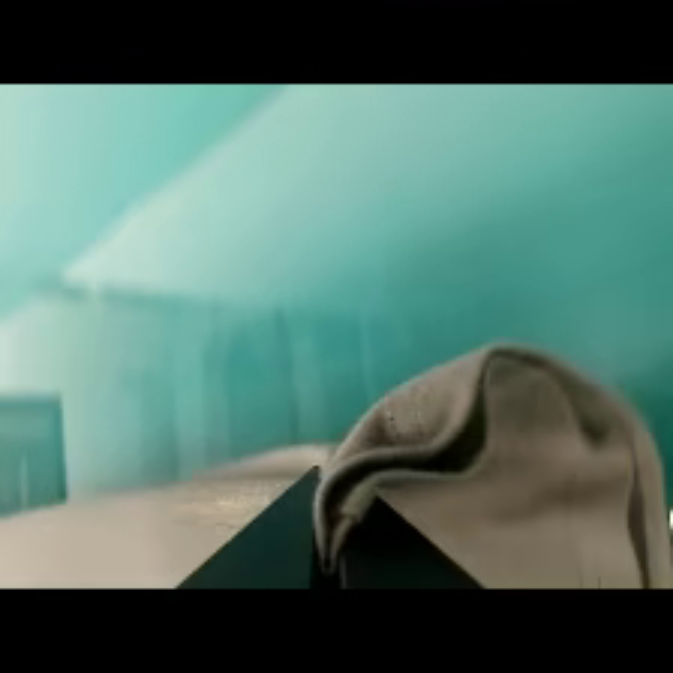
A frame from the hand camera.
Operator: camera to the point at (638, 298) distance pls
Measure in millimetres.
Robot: 229 millimetres
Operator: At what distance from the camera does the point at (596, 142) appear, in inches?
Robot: 9.5 inches
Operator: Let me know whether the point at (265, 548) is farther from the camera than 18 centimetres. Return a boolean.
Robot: False
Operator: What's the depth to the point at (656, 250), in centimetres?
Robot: 22.6 centimetres
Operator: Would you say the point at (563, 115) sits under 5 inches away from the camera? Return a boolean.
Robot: False
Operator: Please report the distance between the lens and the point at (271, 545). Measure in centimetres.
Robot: 14.3 centimetres
